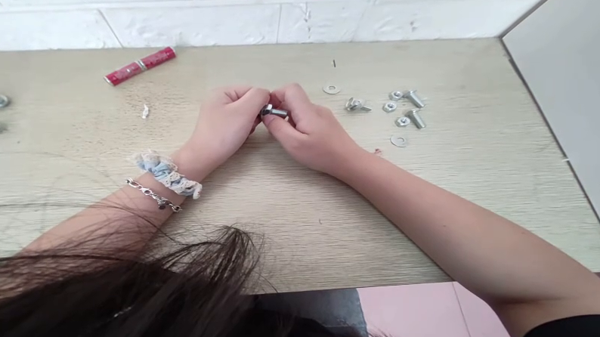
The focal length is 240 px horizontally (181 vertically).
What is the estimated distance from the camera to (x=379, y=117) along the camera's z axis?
33.3cm

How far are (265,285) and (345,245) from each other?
96 millimetres

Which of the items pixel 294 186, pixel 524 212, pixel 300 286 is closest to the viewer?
pixel 300 286

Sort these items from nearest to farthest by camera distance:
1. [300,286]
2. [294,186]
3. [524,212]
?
1. [300,286]
2. [294,186]
3. [524,212]

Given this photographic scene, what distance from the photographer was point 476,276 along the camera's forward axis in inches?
8.27

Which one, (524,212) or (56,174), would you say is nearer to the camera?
(56,174)

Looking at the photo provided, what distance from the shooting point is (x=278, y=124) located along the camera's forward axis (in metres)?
0.238

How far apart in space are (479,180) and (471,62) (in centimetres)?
22.0

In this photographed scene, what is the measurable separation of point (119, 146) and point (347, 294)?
46.7 cm

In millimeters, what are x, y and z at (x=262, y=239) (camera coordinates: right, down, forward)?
(-36, 92, 225)

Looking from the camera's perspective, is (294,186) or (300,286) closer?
(300,286)

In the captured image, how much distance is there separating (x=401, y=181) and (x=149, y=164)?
0.215 metres

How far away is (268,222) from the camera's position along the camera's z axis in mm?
236

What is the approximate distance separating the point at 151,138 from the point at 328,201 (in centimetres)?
21.8

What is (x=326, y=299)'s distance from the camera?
1.244ft

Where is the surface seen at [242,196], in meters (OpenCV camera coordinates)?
(-0.061, 0.038, 0.247)

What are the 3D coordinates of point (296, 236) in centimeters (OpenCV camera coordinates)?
(-0.3, 8.9, 23.4)

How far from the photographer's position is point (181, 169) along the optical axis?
0.645ft

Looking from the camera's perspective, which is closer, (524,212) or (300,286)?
(300,286)

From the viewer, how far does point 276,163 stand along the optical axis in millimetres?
275

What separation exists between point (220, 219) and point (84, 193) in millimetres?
150

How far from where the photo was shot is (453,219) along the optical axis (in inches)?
8.48

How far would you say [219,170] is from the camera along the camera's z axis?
258 millimetres
